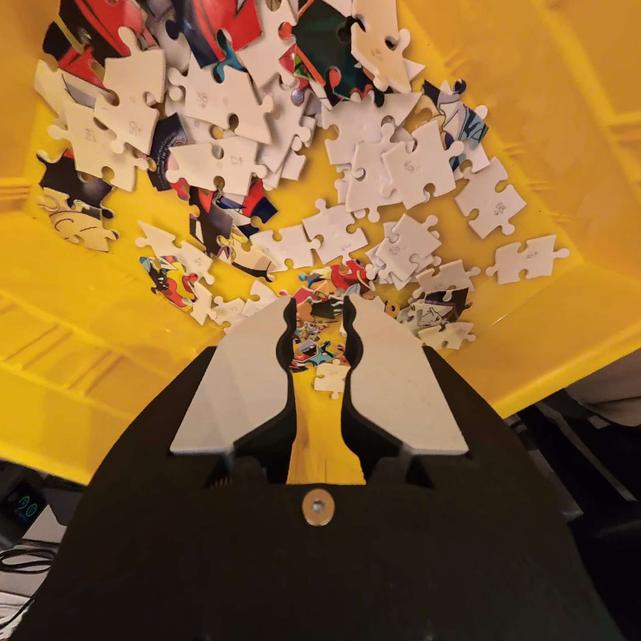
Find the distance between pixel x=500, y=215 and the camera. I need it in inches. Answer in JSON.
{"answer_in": 6}

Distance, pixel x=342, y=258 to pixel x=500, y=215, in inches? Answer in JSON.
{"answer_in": 3}

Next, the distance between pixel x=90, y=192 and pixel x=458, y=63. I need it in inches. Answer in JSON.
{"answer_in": 7}

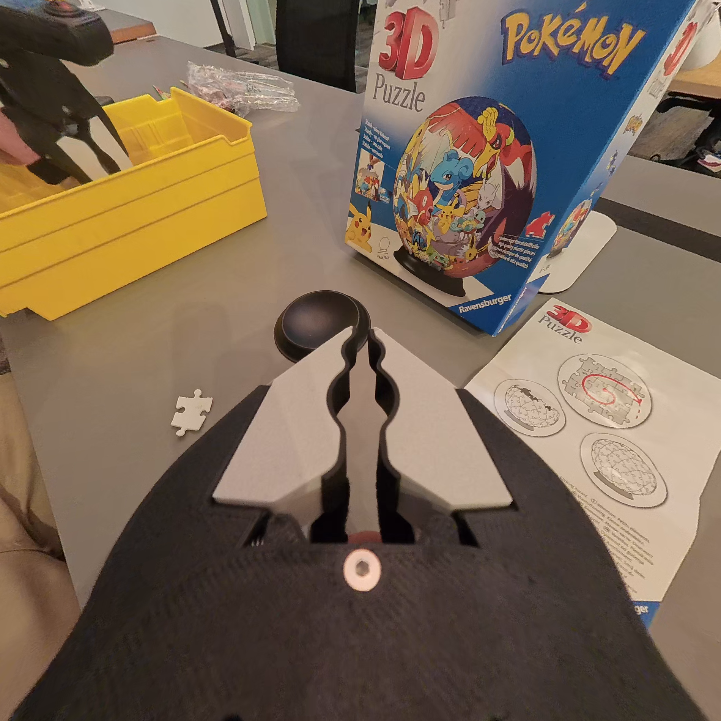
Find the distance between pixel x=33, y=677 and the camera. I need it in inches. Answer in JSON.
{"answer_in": 7}

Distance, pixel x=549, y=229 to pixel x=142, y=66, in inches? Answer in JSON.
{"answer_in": 54}

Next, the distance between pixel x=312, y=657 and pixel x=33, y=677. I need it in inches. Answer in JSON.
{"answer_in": 10}

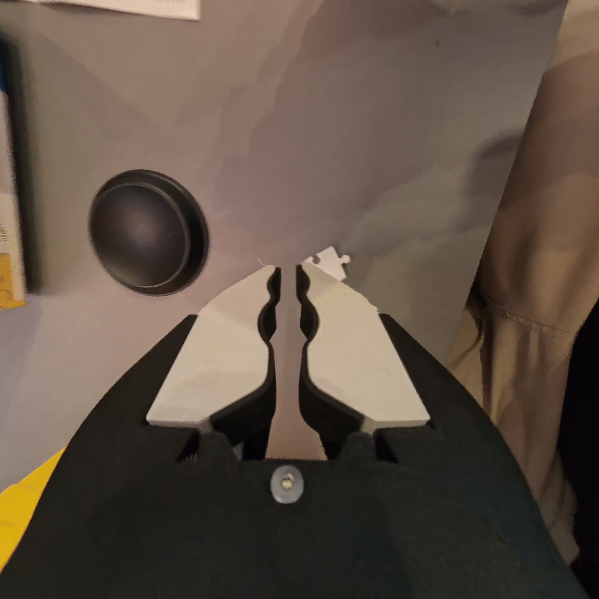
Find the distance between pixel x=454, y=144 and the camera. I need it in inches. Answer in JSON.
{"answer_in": 7}

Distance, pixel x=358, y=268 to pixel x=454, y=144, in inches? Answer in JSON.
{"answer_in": 4}

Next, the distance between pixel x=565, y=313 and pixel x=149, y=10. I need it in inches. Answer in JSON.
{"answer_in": 13}

